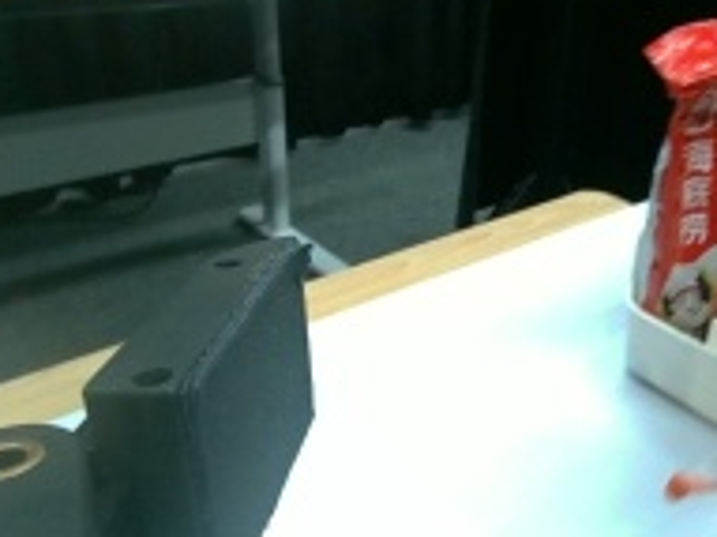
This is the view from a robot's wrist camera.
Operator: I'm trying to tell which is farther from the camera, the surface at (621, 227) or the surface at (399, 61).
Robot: the surface at (399, 61)
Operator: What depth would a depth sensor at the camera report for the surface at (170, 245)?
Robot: 2.10 m
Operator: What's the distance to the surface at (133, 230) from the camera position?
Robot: 2.17 m
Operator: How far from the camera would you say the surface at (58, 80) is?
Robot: 2.13 m
